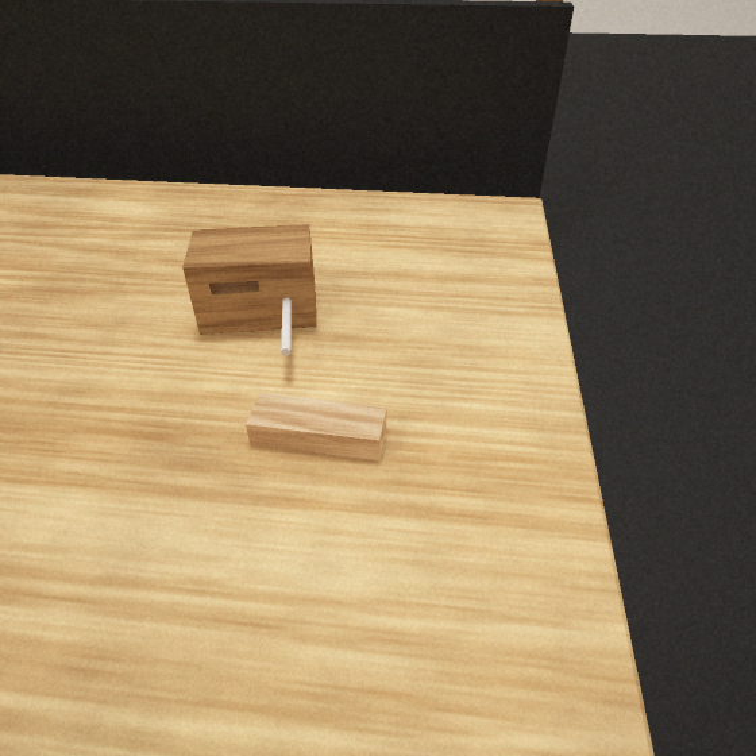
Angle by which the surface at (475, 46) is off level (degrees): 90
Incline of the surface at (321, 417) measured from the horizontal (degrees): 0
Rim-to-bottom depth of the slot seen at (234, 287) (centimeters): 0.4
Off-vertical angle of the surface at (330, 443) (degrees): 0
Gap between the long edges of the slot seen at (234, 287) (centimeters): 0.7
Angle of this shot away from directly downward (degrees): 49
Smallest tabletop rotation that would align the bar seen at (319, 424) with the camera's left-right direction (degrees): 10
